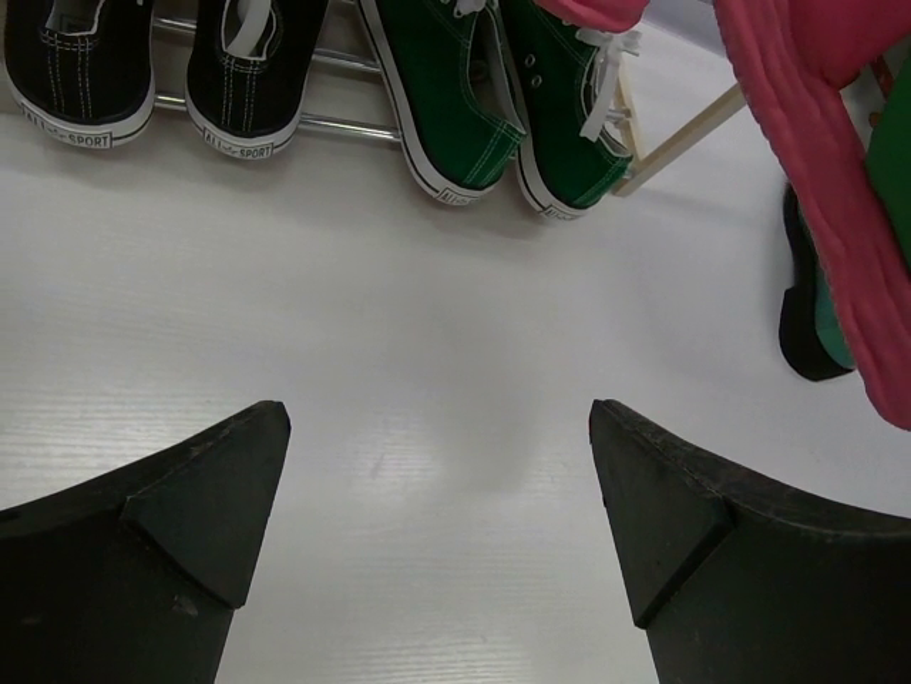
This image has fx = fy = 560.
In normalised coordinates running from -1 at the right edge to +1 at the left edge, is the dark sneaker at 254,46's horizontal coordinate negative or positive?
[a] negative
[b] positive
[b]
Sweeping your eyes across from the left edge, would the chrome rod at 165,100 be seen after or before the midpoint?
[a] after
[b] before
[b]
Would moving the green sneaker at 460,146 leftward in the camera view bring it horizontally closer to the dark sneaker at 254,46?
[a] yes
[b] no
[a]
If this photo were flipped horizontally, left to right, would the chrome rod at 165,100 be on the right or left side of the green sneaker at 460,146?
[a] left
[b] right
[b]
